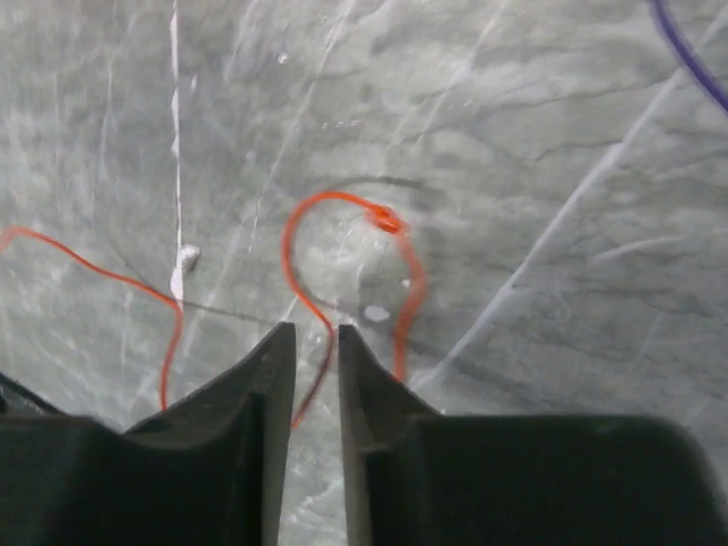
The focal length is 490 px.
Report the depth value at pixel (701, 328). Answer in millimetres. -> 119
Depth-wise, which is further back, pixel (560, 352) or pixel (232, 383)? -> pixel (560, 352)
Please tell me the depth of pixel (619, 354) as seen from the camera. Answer in millimetres. -> 129
Between pixel (197, 256) and pixel (562, 218), which is further from where the shot was taken? -> pixel (197, 256)
Tell me how far into the scene pixel (601, 288) sits, measured from the camera. Answer in millimetres. -> 126
